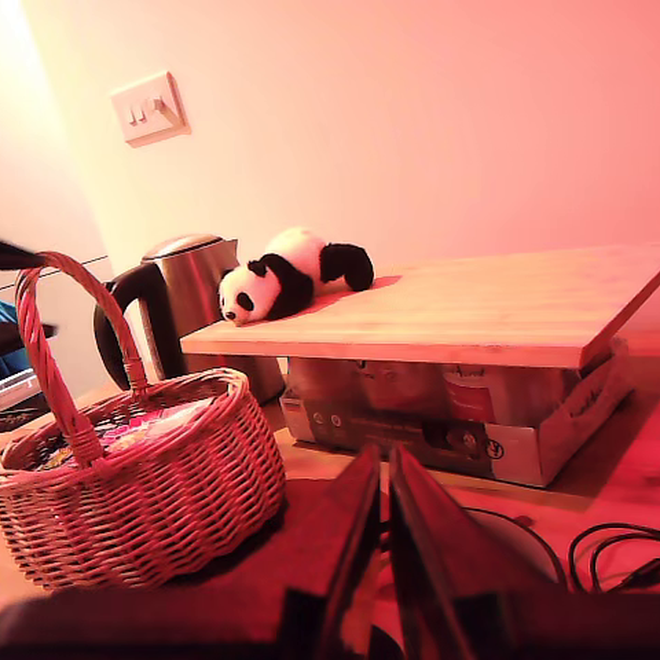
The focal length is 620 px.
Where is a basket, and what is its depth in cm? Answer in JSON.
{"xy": [132, 481], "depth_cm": 43.1}
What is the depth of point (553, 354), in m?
0.421
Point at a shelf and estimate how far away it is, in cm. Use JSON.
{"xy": [475, 304], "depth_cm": 56.4}
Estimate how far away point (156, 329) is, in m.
0.797
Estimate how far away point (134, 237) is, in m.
1.201
